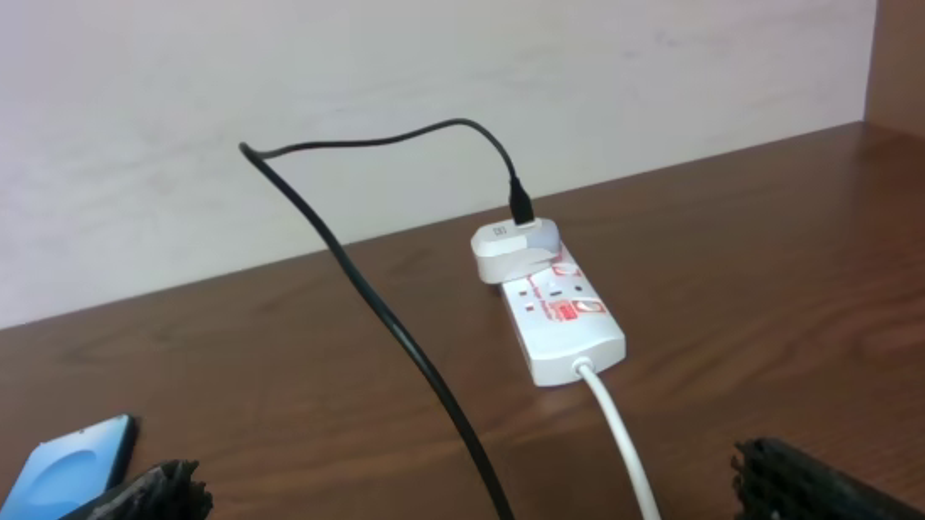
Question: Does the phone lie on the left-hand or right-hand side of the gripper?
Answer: left

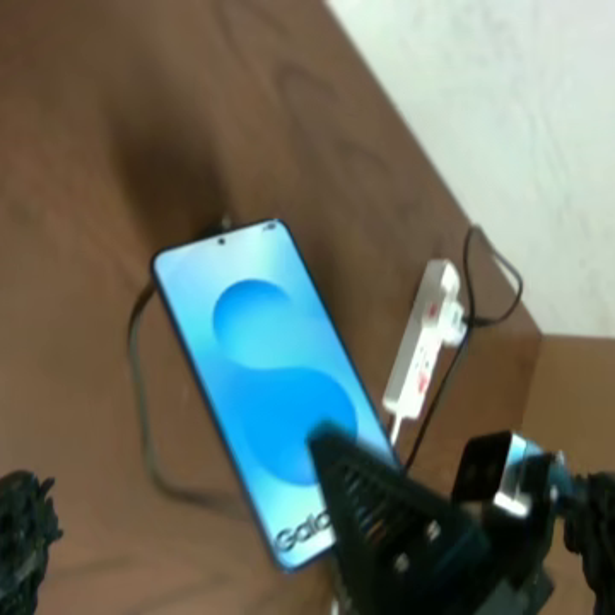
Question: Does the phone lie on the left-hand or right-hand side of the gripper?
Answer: left

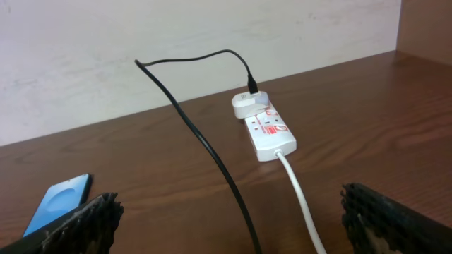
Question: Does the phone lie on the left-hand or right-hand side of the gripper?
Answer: left

